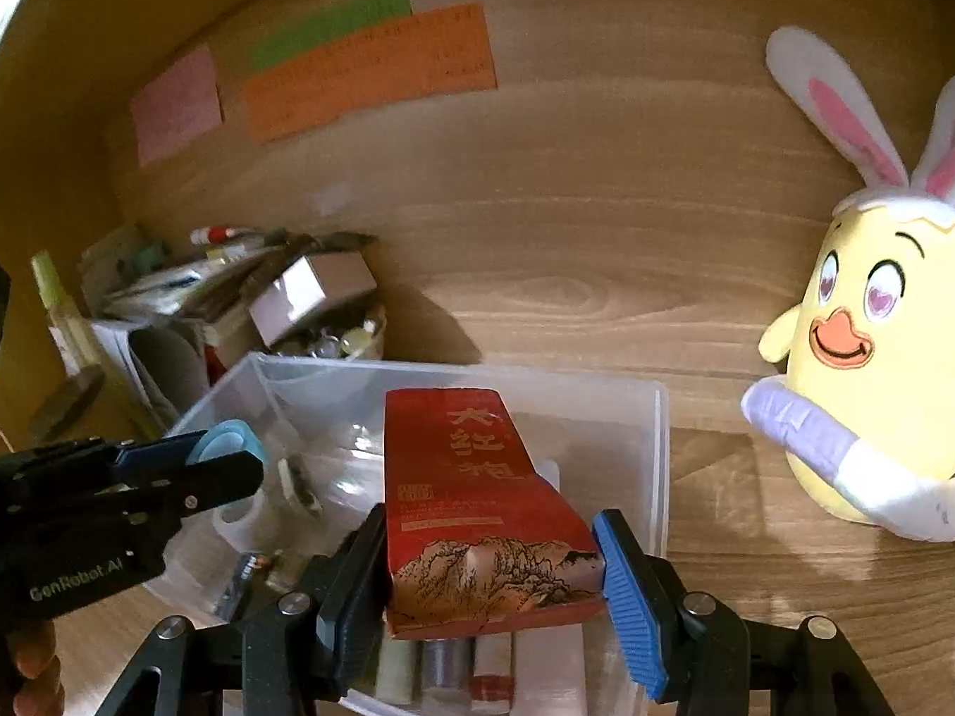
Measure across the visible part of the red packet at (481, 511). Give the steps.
Real size ≈ 5.2 cm
Endpoints: (387, 514), (573, 510)
Apparent size = √((573 − 387)² + (514 − 510)²) = 186 px
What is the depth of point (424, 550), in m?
0.10
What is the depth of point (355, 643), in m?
0.07
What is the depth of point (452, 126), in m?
0.24
